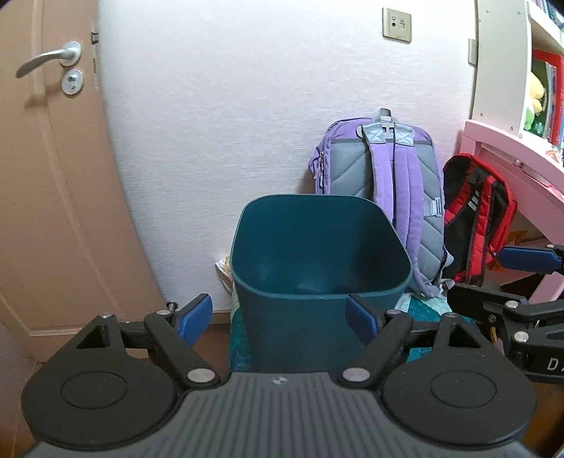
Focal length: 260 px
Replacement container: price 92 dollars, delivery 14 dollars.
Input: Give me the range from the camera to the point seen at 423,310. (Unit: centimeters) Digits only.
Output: 56.8
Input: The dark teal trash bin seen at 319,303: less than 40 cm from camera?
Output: Yes.
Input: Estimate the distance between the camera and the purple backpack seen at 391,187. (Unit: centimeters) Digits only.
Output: 52.9
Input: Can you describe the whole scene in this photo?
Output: Black gripper jaws reach in from the bottom of the view towards an open, empty container standing in front of a pale wall. A door with a metal handle is on the left, and two backpacks sit on the right beside a desk with shelves.
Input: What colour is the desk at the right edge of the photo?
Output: Pink
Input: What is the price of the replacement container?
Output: 92 dollars
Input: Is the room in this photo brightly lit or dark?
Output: The room is brightly lit, with a clear view of the objects in it.
